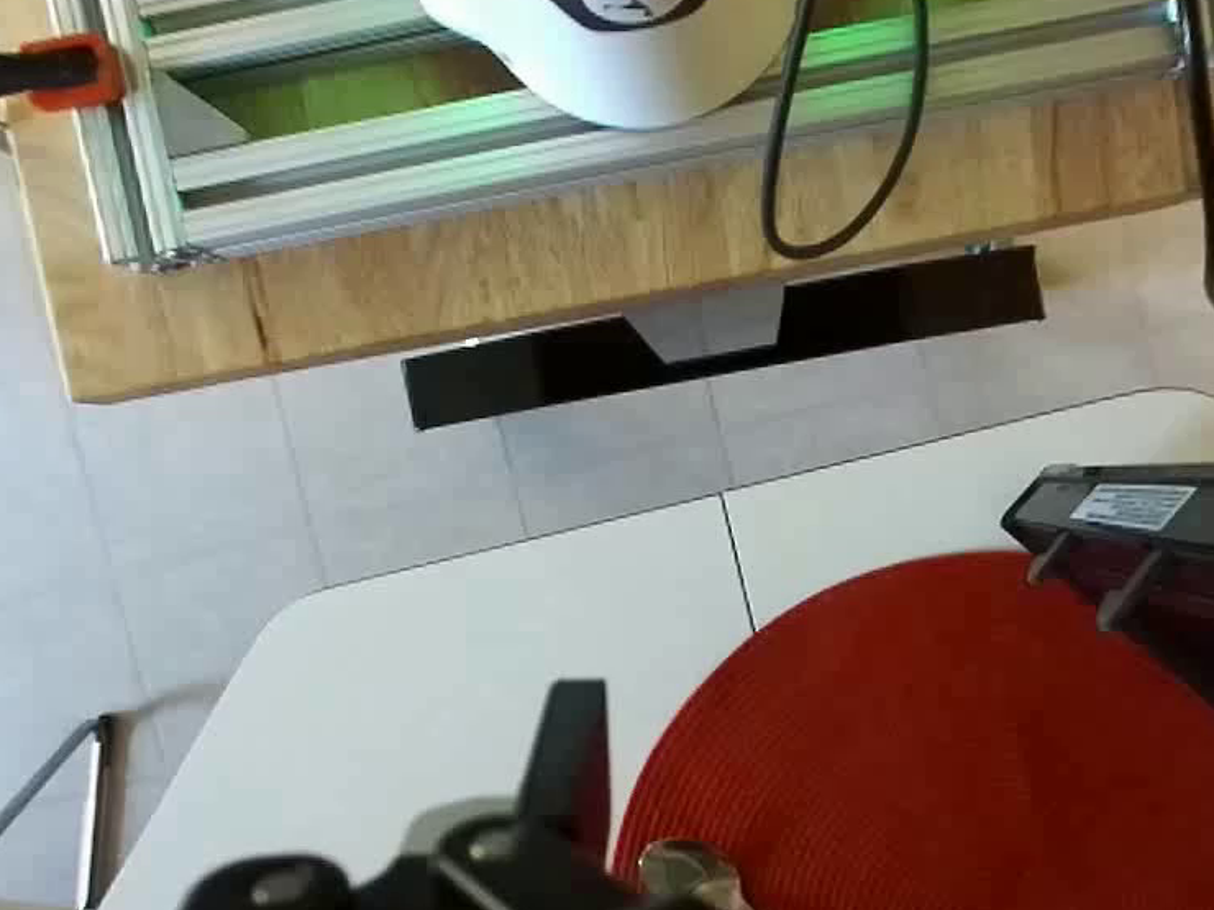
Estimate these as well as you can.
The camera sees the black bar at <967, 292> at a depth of 1153 mm.
